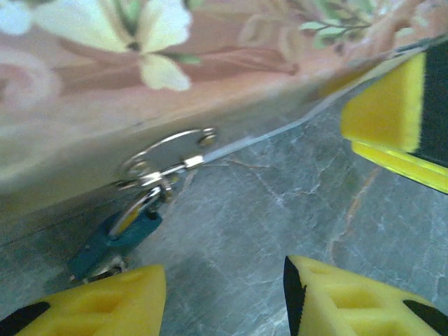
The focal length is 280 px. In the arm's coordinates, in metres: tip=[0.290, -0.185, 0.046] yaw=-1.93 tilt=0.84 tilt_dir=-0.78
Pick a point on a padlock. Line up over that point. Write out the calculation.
Padlock: at (116, 241)
Going straight down, the gripper lands at: (191, 266)
Error right in the image ~ -0.035 m
Error up in the image ~ 0.010 m
Image right, in the arm's axes = (cos(yaw), sin(yaw)) = (cos(-1.93), sin(-1.93)) = (-0.352, -0.936)
Image up, in the arm's axes = (-sin(yaw), cos(yaw)) = (0.936, -0.352)
Move = error right * image right + error up * image up = -0.035 * (-0.352, -0.936) + 0.010 * (0.936, -0.352) = (0.022, 0.029) m
Goal = tip + move = (0.290, -0.185) + (0.022, 0.029) = (0.312, -0.156) m
Distance to move = sqrt(0.022**2 + 0.029**2) = 0.036 m
Lined up before the move (within 0.02 m)? 0.036 >= 0.02, so no
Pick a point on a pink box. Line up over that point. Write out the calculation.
Pink box: at (105, 105)
Going straight down, the gripper lands at: (191, 266)
Error right in the image ~ -0.042 m
Error up in the image ~ 0.030 m
Image right, in the arm's axes = (cos(yaw), sin(yaw)) = (cos(-1.93), sin(-1.93)) = (-0.352, -0.936)
Image up, in the arm's axes = (-sin(yaw), cos(yaw)) = (0.936, -0.352)
Move = error right * image right + error up * image up = -0.042 * (-0.352, -0.936) + 0.030 * (0.936, -0.352) = (0.043, 0.029) m
Goal = tip + move = (0.290, -0.185) + (0.043, 0.029) = (0.333, -0.156) m
Distance to move = sqrt(0.043**2 + 0.029**2) = 0.052 m
Lined up before the move (within 0.02 m)? 0.052 >= 0.02, so no
